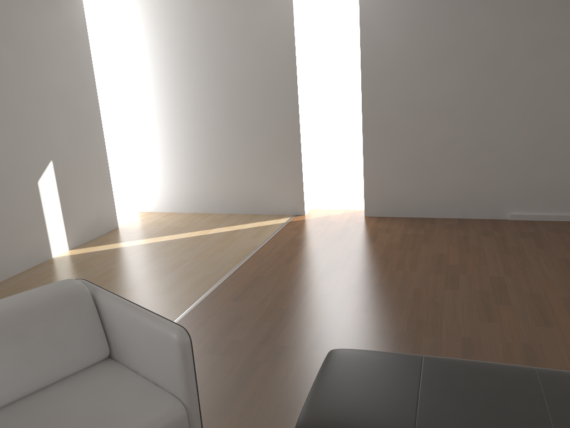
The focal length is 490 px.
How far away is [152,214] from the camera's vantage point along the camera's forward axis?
6.34m

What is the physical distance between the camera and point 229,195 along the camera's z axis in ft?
19.9

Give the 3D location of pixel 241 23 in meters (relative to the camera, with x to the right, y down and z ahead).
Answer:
(-0.48, -2.11, 5.45)

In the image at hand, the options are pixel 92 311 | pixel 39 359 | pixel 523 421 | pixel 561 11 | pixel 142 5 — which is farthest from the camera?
pixel 142 5

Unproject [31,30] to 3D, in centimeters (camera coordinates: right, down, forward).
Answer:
(-236, -170, 459)

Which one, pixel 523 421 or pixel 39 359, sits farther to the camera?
pixel 39 359

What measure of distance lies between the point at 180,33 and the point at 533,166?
4106mm

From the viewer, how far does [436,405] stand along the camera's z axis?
1784mm

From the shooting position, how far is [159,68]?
233 inches

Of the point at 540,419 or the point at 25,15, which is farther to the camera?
the point at 25,15

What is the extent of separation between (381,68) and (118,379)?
4.14 m

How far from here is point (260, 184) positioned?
5897 mm

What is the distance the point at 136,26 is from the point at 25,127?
2042 millimetres

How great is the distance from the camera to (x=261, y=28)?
540cm

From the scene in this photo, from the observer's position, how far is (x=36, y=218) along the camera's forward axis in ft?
15.4

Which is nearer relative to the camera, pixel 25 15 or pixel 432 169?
pixel 25 15

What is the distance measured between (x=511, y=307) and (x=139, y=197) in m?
4.77

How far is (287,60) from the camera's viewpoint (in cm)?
541

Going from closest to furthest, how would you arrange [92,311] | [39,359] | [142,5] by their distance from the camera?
1. [39,359]
2. [92,311]
3. [142,5]

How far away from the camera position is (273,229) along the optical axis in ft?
17.5

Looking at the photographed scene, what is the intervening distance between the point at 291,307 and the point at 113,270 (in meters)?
1.86

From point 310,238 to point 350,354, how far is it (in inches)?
110

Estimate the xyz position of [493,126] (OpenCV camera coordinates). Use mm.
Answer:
(2083, -876, 4933)
